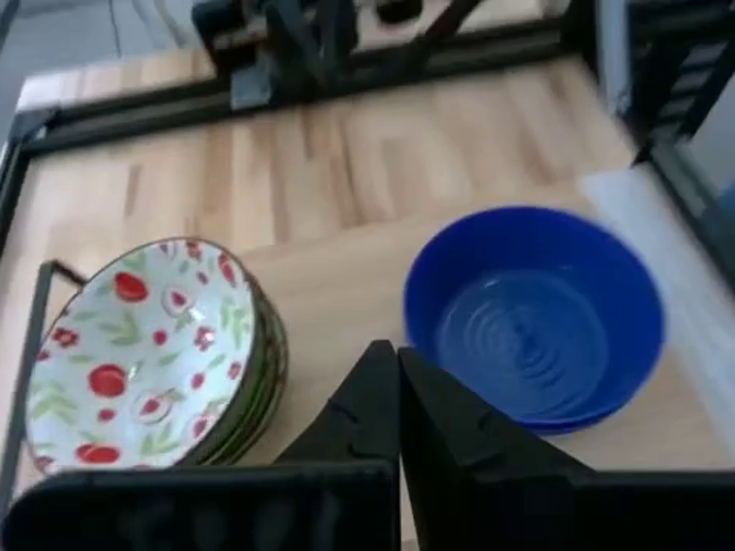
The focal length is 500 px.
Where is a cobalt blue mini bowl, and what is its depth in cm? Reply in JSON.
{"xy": [533, 316], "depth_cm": 28.2}
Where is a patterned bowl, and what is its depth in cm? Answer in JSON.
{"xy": [146, 360], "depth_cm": 28.3}
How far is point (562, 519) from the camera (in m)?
0.040
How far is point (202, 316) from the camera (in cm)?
28.8
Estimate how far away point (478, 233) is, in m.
0.289
